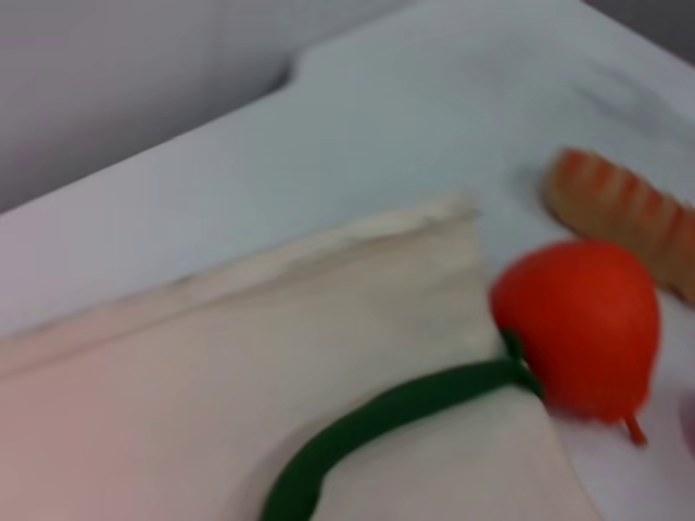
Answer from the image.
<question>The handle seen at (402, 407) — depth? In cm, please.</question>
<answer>27.6cm.</answer>
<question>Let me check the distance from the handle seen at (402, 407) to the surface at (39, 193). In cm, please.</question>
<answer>22.2cm.</answer>
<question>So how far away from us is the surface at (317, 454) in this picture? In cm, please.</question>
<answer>25.3cm.</answer>
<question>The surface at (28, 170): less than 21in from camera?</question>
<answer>Yes.</answer>
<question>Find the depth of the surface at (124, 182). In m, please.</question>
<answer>0.340m.</answer>
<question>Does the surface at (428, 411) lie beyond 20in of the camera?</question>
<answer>No.</answer>
